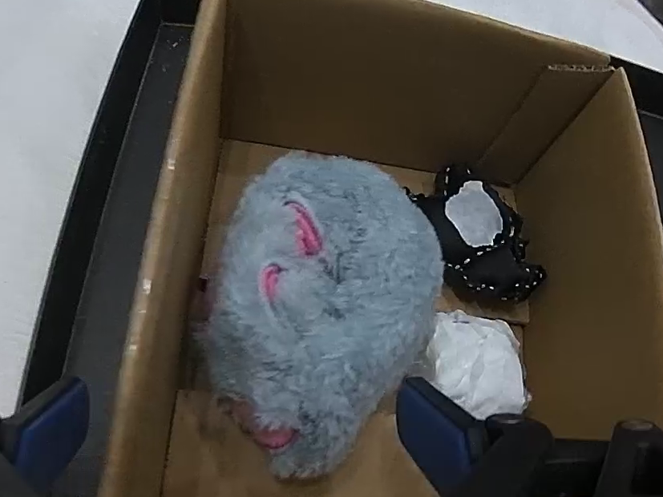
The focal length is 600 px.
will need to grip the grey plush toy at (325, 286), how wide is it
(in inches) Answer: Roughly 3in.
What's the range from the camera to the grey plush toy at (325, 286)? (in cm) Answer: 17cm or so.
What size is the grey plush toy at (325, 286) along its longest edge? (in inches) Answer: Around 4in long.
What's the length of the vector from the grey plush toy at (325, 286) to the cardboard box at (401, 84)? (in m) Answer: Close to 0.09m.
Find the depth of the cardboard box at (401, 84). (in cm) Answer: The camera is 22cm from the cardboard box at (401, 84).
